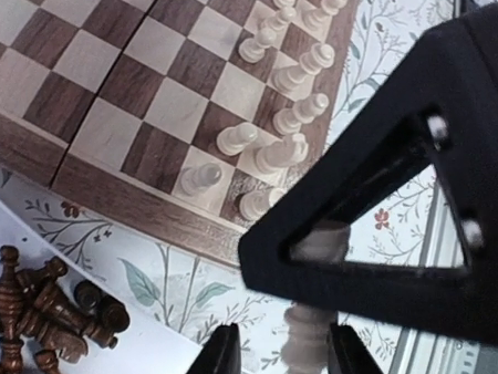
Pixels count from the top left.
How far does the TCP still need to travel forward to reach the level of the board at (145, 87)? Measure in cm. No need to be exact. Digits only.
13
Sideways move to line up with the white two-compartment tray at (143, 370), please. Measure in cm. No need to be exact. Digits only. Count left as positive.
+8
Give me the depth of the white two-compartment tray. Measure in cm. No need to be exact. Digits only.
18
Is the board at (145, 87) sitting left or right of the fingertips?
left
In the gripper's own coordinates, how far up or down is the board at (145, 87) from its approach axis? Measure in cm. No need to be exact. Digits only. Use signs: + is down.
-3
In the wrist image, what vertical offset does the white two-compartment tray have from the end effector's pointing axis? Measure in cm. No need to be exact. Digits only. Use signs: + is down.
+10
